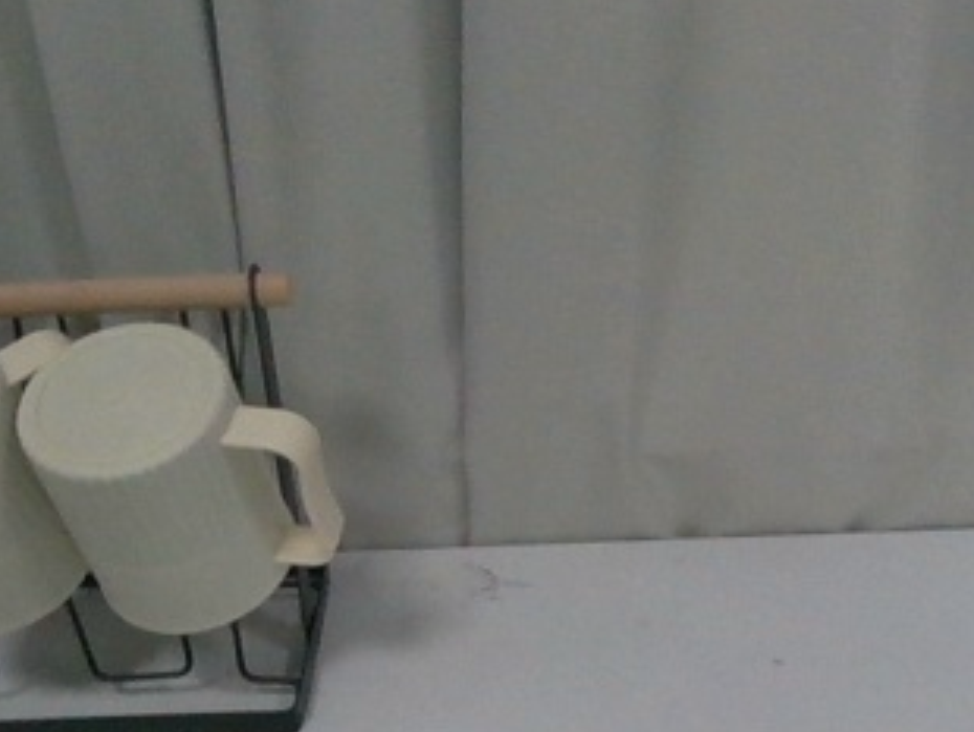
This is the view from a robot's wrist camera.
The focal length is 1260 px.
The cup @ (142, 444) is roughly 86 mm across.
In camera coordinates, the cup @ (142, 444) has a depth of 426 mm.
